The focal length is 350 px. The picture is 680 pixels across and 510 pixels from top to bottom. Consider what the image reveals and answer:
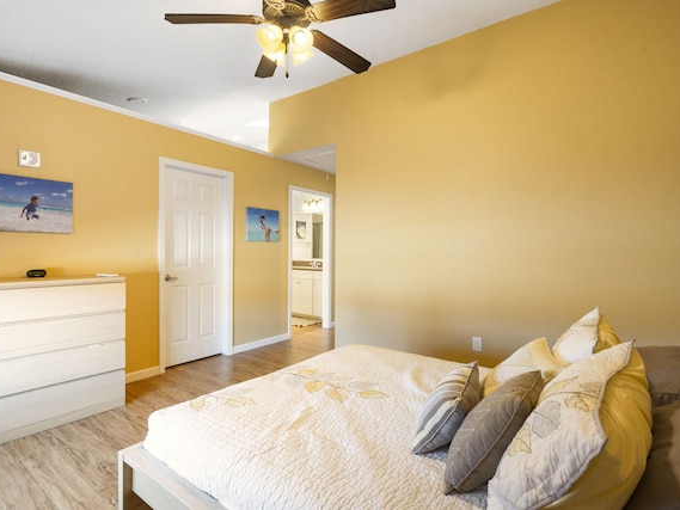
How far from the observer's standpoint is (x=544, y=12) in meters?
2.61

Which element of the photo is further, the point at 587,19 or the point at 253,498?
the point at 587,19

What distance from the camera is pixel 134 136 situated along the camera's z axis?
325 cm

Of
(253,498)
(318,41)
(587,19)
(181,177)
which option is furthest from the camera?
(181,177)

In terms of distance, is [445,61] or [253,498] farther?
[445,61]

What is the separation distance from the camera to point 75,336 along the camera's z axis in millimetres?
2512

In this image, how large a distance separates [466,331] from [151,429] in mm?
2365

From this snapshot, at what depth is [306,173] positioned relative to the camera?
16.2ft

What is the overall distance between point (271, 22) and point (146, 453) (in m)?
2.12

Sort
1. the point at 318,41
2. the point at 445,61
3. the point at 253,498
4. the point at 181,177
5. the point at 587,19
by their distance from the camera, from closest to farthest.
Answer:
the point at 253,498
the point at 318,41
the point at 587,19
the point at 445,61
the point at 181,177

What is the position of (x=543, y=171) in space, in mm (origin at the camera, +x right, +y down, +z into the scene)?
(1533, -630, 2591)

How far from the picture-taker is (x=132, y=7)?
257cm

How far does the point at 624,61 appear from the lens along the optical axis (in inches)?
91.1

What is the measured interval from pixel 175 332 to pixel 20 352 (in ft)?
4.73

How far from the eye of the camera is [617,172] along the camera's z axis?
2328 mm

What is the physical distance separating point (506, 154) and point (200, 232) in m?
3.12

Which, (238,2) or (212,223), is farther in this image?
(212,223)

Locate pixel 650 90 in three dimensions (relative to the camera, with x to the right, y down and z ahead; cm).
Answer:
(204, -108, 224)

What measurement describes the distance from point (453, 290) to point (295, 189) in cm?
270

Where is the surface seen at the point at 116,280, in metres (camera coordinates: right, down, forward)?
(-1.70, 0.19, 2.72)

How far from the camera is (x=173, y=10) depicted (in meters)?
2.61

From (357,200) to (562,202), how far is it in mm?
1803

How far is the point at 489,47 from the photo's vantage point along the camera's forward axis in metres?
2.83
